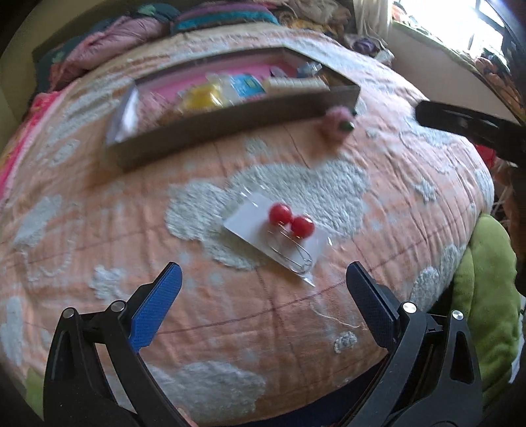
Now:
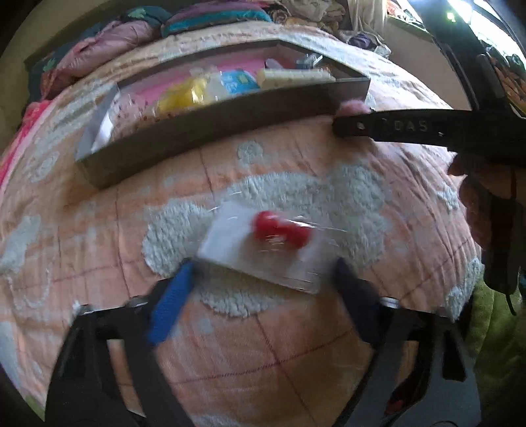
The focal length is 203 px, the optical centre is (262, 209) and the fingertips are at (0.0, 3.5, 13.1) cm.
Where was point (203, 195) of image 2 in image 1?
[219, 177]
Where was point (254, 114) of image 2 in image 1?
[260, 116]
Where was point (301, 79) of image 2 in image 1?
[300, 88]
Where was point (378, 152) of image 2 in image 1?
[363, 150]
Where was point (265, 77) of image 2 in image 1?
[270, 84]
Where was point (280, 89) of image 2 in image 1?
[282, 96]
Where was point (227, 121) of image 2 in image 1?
[238, 121]
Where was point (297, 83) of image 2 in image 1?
[296, 91]
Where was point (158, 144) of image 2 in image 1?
[181, 136]
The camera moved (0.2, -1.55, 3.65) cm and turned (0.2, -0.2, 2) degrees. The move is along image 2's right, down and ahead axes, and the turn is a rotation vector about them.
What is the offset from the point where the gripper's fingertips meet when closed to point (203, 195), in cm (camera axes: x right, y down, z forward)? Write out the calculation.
In image 1: (219, 177)
Lens distortion: small
With the camera's turn undone = (219, 177) rotated by (-0.2, 0.2, -2) degrees = (219, 179)
Disparity in x = 219 - 203 = 16 px
Pixels from centre = 219 - 262 = -43 px
Depth = (focal length * move right - pixels from centre * move ahead) / disparity = (203 * 0.2 - (-43) * 3.65) / 16 = (40.6 - (-156.95)) / 16 = 197.55 / 16 = 12.3 cm
Right of the camera = (x - centre x) * depth / focal length = (203 - 262) * 12.3 / 203 = -3.6 cm
Down from the camera = (y - centre y) * depth / focal length = (195 - 209) * 12.3 / 203 = -0.8 cm
From the fingertips = (right, down, depth) - fingertips = (-3.6, -0.8, 12.3) - (0.0, 3.5, 13.1) = (-3.6, -4.3, -0.8) cm
Is that point where the fingertips would close? no
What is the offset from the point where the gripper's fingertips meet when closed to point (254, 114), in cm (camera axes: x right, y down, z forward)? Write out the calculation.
In image 1: (260, 116)
Lens distortion: small
With the camera's turn undone = (260, 116) rotated by (-0.2, 0.2, -2) degrees = (257, 117)
Disparity in x = 257 - 254 = 3 px, too small to triangulate
Depth by eye ≈ 15.5 cm
Right of the camera ≈ -0.7 cm
Down from the camera ≈ -7.8 cm
From the fingertips = (right, down, depth) - fingertips = (-0.7, -7.8, 15.5) - (0.0, 3.5, 13.1) = (-0.7, -11.3, 2.4) cm
Is that point where the fingertips would close? no
